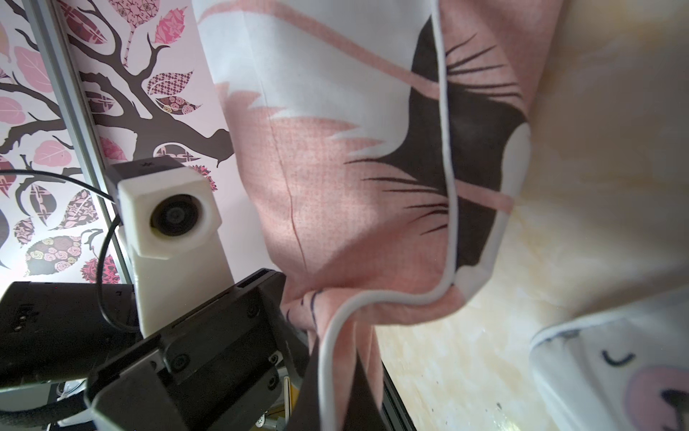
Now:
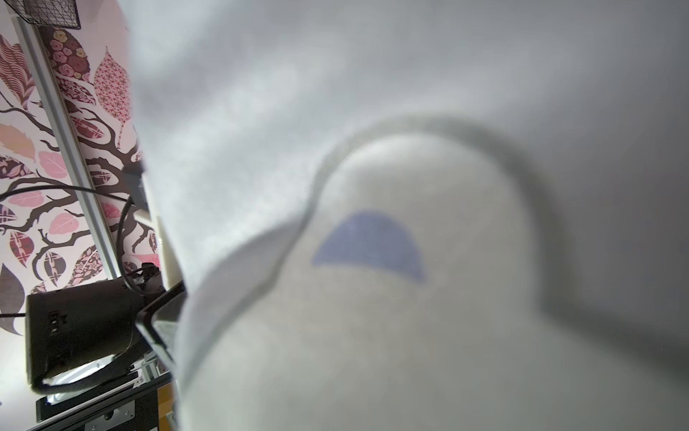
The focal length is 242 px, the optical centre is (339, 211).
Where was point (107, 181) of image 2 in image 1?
[108, 109]
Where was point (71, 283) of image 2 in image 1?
[63, 225]
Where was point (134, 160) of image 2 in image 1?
[145, 88]
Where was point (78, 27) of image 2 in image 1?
out of view
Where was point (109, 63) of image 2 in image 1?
out of view
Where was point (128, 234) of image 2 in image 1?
hidden
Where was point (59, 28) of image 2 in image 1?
out of view
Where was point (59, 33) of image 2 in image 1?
out of view
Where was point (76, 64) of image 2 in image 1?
out of view
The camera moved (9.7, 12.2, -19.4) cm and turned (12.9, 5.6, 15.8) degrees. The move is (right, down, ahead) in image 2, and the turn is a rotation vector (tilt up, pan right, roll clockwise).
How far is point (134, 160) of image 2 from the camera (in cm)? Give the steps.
Match in image 1: (145, 88)
Lens distortion: small, but non-square pixels can throw off triangulation
Estimated depth ≈ 64.4 cm
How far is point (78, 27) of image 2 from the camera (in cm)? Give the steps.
Match in image 1: out of view, so can't triangulate
Estimated depth ≈ 57.2 cm
